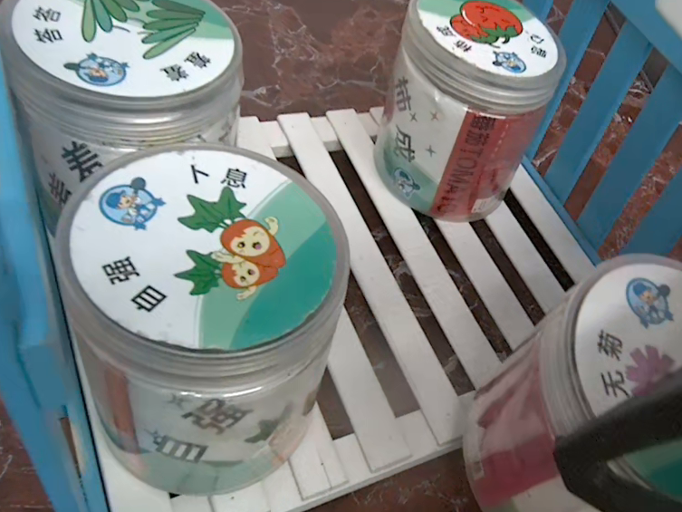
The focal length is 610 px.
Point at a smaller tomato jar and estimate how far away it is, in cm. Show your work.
Pixel: (480, 55)
Edge pixels: (392, 75), (536, 133)
Size in pixels = √((536 - 392)² + (133 - 75)²) = 155 px
Real size ≈ 7.9 cm
Depth = focal length × real size / size in pixels = 610 × 7.9 / 155 = 31.1 cm
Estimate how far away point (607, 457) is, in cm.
15.7
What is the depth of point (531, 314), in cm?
33.8
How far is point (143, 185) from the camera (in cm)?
18.9
